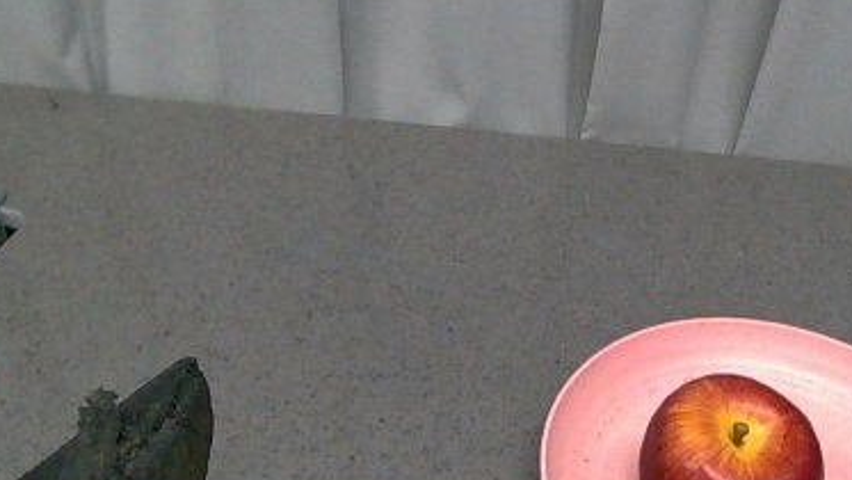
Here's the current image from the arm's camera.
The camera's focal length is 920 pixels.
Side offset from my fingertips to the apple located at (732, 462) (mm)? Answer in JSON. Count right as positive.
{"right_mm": 87}

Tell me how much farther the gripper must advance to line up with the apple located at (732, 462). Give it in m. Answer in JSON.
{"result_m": 0.200}

